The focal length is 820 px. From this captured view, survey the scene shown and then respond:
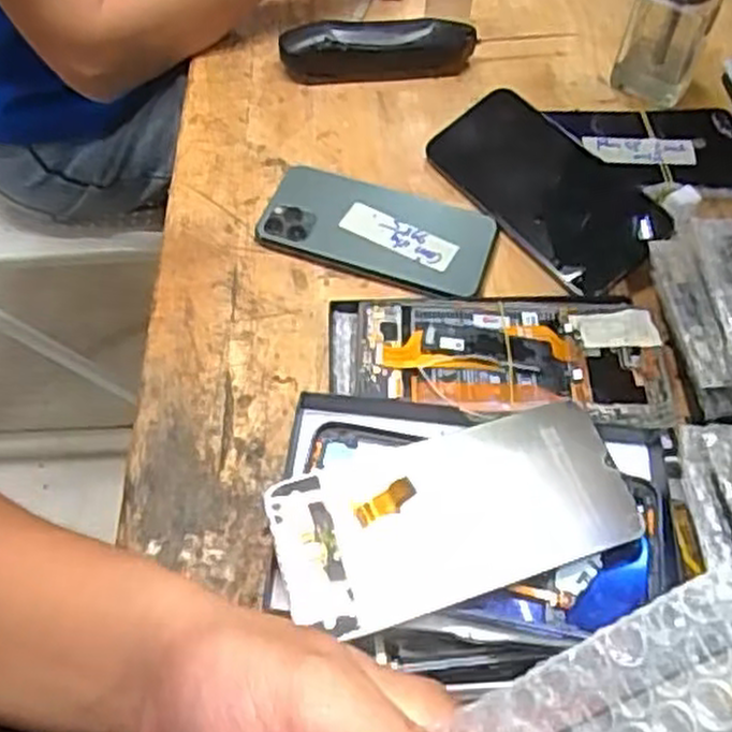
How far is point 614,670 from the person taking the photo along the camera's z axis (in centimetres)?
22.4

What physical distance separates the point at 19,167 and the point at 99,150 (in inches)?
3.04

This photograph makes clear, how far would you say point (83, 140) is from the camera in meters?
0.754

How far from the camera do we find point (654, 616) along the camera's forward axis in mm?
218

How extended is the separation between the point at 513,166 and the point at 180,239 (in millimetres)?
219

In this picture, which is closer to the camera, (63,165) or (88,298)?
(63,165)

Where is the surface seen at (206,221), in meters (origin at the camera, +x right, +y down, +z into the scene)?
(-0.099, -0.091, 0.505)

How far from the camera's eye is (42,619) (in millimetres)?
303

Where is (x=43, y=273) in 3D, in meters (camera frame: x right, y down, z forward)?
(-0.484, -0.142, 1.233)

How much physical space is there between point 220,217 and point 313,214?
0.059 meters

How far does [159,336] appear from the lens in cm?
45.9

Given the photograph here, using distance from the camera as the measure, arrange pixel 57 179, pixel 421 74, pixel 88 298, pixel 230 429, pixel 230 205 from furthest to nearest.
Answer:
1. pixel 88 298
2. pixel 57 179
3. pixel 421 74
4. pixel 230 205
5. pixel 230 429

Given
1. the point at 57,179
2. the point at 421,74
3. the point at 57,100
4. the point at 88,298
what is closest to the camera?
the point at 421,74

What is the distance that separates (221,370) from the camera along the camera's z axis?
452 millimetres

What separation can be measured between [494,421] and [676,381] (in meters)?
0.127

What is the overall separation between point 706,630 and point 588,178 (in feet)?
1.174

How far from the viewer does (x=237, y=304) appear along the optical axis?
1.559ft

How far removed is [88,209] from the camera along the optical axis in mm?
822

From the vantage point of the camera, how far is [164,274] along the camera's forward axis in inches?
19.05

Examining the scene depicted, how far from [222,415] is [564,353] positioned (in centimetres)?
18.2

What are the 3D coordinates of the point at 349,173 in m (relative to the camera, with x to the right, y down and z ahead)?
(-0.011, -0.128, 0.533)

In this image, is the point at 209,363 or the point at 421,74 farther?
the point at 421,74
